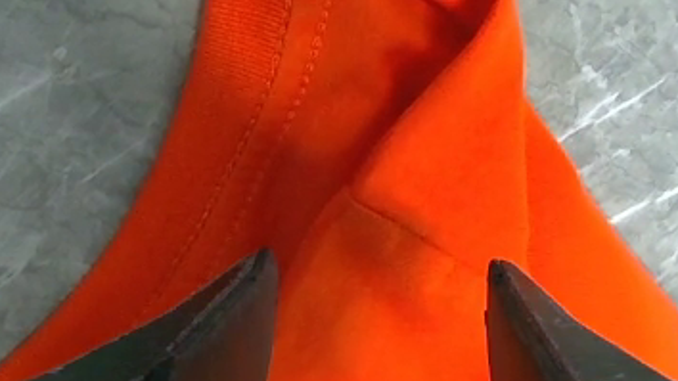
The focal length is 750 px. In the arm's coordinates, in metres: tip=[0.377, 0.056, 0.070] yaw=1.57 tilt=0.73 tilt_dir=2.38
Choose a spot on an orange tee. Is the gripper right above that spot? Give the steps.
Orange tee: at (359, 133)
Spot straight below the gripper: (285, 192)
Gap right in the picture: about 0.019 m
Gap up in the picture: about 0.014 m
Picture right, in the arm's axes = (cos(yaw), sin(yaw)) = (cos(1.57), sin(1.57)) = (0.001, 1.000)
Picture up, in the arm's axes = (-sin(yaw), cos(yaw)) = (-1.000, 0.001)
Move = gap right * picture right + gap up * picture up = 0.019 * (0.001, 1.000) + 0.014 * (-1.000, 0.001) = (-0.014, 0.019) m
Target = tip + move = (0.377, 0.056) + (-0.014, 0.019) = (0.363, 0.075) m
Length of the move = sqrt((-0.014)^2 + 0.019^2) = 0.024 m
Lined up (within 0.02 m)? 0.024 >= 0.02, so no
